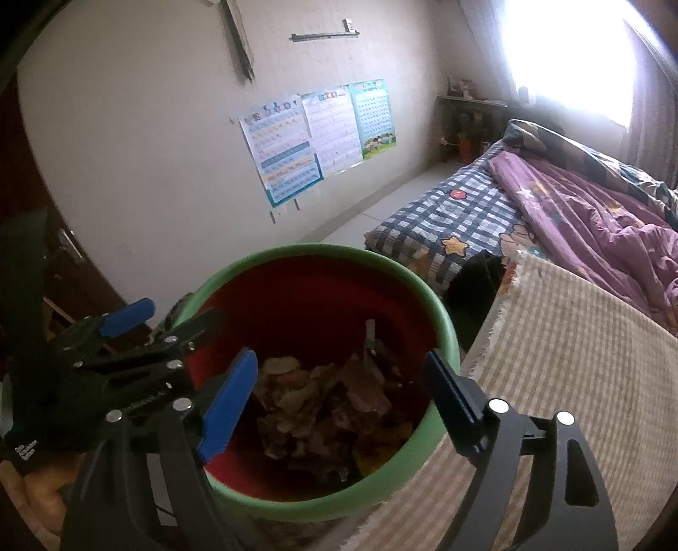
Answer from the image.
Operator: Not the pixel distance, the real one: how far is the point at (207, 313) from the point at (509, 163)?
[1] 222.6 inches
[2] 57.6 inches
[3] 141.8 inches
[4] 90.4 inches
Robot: 2
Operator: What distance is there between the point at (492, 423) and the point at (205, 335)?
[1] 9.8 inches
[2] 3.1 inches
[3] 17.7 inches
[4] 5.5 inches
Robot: 4
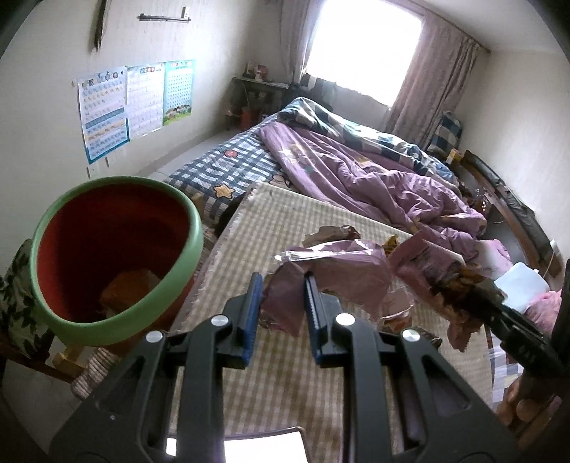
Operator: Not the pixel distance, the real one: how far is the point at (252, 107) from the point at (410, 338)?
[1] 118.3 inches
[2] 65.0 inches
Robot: 1
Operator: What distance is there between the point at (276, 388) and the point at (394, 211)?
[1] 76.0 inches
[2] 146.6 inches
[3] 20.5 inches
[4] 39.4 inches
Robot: 4
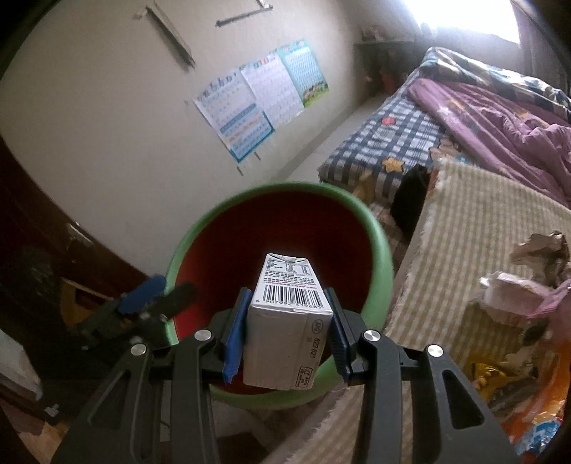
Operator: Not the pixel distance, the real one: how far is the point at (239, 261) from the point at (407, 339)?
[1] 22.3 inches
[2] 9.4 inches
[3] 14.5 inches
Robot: 2
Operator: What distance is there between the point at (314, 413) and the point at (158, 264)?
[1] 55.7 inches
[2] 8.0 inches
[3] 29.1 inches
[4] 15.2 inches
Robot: 1
